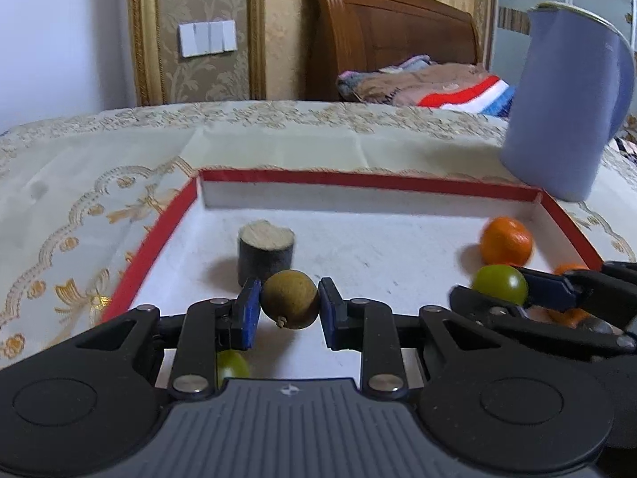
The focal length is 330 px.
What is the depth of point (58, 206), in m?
0.277
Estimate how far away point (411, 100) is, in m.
0.931
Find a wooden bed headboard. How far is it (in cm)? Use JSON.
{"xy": [370, 24], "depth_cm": 115.1}
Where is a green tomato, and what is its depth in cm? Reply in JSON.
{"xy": [501, 282], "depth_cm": 14.5}
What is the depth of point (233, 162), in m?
0.350
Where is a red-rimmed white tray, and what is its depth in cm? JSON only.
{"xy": [392, 239], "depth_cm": 24.0}
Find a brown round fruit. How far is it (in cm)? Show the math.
Position in the image: (288, 298)
Opposite edges: (290, 270), (290, 328)
Size in the image = 328 − 270 = 58 px
True size ≈ 2.6 cm
Distance from the camera = focal length × true size / size in the image = 330 × 2.6 / 58 = 14.8 cm
